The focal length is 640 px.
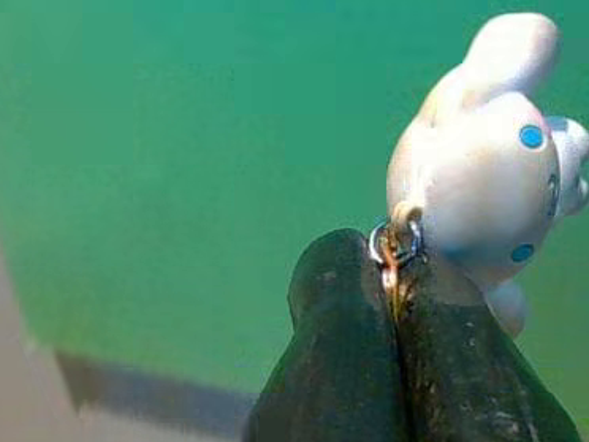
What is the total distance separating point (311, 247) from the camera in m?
0.096

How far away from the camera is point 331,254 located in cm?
8.9

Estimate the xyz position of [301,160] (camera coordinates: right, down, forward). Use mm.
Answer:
(4, -27, 292)

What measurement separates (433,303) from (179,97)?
0.251 metres

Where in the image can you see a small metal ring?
(393, 243)

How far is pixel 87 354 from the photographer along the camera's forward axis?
414 mm

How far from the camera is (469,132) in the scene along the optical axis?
0.094m

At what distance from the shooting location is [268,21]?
0.893 ft

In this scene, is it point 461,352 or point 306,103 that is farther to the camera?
point 306,103

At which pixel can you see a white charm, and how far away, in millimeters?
[490,171], 92 millimeters

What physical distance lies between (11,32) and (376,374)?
325 mm

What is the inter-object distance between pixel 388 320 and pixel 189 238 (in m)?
0.271

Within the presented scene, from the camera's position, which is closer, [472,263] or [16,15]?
[472,263]

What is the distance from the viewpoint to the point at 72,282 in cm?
39.1

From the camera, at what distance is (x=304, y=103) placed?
280mm

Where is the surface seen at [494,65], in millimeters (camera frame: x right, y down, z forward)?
(29, -23, 93)

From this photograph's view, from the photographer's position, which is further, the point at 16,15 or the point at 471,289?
the point at 16,15

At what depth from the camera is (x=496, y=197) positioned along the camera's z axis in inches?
3.65
